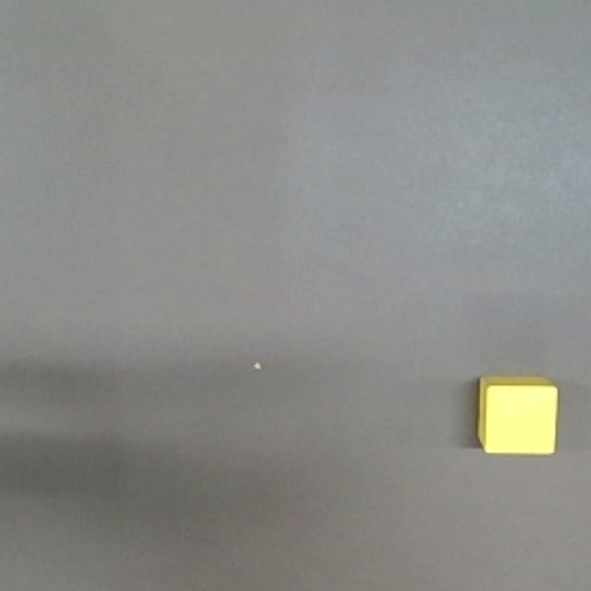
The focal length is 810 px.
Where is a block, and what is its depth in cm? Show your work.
Position in the image: (520, 418)
Endpoints: (478, 416), (558, 416)
Size in the image = 558 − 478 = 80 px
Real size ≈ 5.6 cm
Depth = focal length × real size / size in the image = 810 × 5.6 / 80 = 56.7 cm
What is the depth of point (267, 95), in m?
0.584
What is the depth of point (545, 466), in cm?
62.9
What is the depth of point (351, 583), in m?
0.654
